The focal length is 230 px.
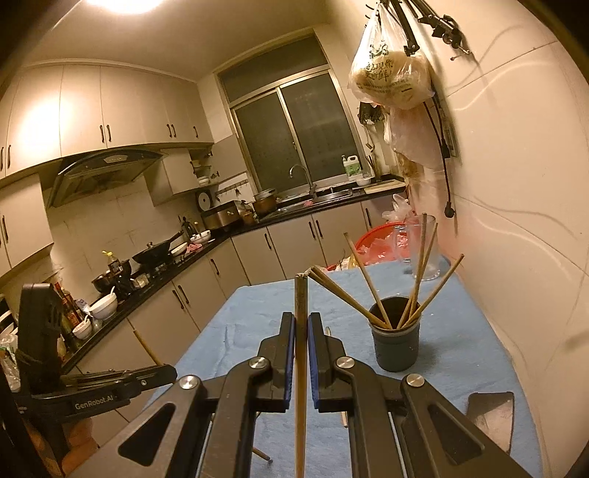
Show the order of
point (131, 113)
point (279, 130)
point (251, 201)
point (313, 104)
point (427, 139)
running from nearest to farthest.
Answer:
point (427, 139) < point (131, 113) < point (313, 104) < point (279, 130) < point (251, 201)

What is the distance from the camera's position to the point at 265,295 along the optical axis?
703 mm

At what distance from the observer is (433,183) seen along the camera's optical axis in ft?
2.518

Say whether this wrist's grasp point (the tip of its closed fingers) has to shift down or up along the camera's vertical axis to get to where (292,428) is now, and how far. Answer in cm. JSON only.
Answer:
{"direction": "down", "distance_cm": 21.4}

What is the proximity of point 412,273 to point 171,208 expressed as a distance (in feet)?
6.801

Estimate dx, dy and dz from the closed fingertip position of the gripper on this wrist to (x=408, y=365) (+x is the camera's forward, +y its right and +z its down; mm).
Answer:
(172, 174, 133)

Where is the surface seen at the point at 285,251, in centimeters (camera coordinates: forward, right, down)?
(178.2, -9.7, -6.4)

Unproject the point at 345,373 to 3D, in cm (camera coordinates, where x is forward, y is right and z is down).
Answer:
(7.4, 1.7, 4.2)

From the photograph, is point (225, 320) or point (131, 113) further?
point (131, 113)

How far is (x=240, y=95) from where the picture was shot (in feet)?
6.133

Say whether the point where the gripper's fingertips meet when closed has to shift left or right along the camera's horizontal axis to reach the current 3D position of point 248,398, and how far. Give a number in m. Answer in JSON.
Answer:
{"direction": "left", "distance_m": 0.017}

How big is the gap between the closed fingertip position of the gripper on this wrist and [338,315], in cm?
39.2

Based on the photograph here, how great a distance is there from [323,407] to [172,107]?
7.560ft

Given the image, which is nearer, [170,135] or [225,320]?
[225,320]

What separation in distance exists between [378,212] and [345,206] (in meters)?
0.231

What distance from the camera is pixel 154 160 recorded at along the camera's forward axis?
4.124 ft

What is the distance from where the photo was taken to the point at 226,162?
2.123 meters

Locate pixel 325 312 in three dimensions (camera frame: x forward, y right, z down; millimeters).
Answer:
(525, 65, 126)

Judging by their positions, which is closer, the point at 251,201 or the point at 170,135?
the point at 170,135

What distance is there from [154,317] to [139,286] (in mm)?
195

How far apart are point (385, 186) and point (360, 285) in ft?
3.393

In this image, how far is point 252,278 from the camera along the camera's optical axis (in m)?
1.980

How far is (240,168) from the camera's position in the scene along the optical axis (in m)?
2.128

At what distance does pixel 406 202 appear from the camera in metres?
1.187

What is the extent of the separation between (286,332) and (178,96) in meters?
2.444

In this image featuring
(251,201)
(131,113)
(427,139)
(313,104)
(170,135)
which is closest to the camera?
(427,139)

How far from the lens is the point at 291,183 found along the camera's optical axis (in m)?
2.181
